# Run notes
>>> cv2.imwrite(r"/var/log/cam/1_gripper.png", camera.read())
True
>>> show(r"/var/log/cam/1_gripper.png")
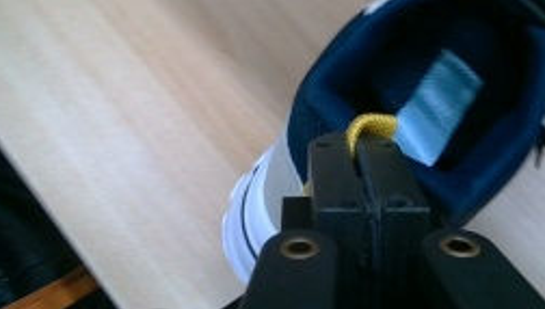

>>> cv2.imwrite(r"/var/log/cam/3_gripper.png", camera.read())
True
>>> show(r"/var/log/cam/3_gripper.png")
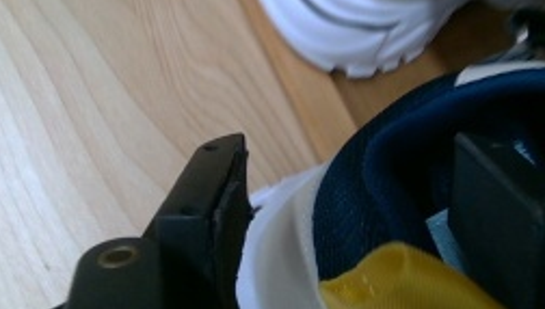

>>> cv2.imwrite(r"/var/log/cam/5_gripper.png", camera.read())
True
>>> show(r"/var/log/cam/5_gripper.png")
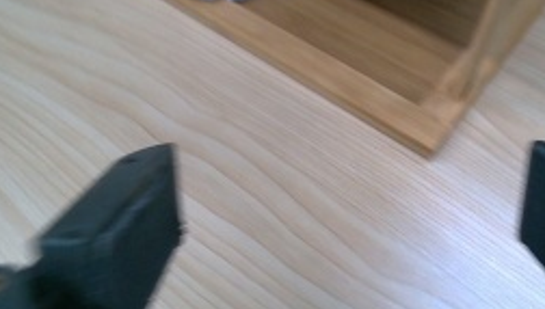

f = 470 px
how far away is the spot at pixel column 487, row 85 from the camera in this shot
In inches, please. 10.2
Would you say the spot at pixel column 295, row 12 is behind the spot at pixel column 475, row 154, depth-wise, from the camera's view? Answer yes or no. yes
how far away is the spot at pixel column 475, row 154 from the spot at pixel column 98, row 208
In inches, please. 8.2
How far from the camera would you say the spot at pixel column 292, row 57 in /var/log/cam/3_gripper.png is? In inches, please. 8.1
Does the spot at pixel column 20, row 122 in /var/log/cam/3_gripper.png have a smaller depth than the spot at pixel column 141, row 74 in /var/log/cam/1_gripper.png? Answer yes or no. yes
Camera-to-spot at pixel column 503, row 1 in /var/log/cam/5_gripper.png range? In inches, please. 7.6
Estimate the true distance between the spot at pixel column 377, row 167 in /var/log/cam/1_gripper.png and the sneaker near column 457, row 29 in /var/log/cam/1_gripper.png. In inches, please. 2.7
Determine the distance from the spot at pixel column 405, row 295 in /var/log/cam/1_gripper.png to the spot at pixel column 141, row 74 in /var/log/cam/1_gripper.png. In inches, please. 8.4
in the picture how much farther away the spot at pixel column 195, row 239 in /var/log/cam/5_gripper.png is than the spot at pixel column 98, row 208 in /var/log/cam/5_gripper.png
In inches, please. 5.9
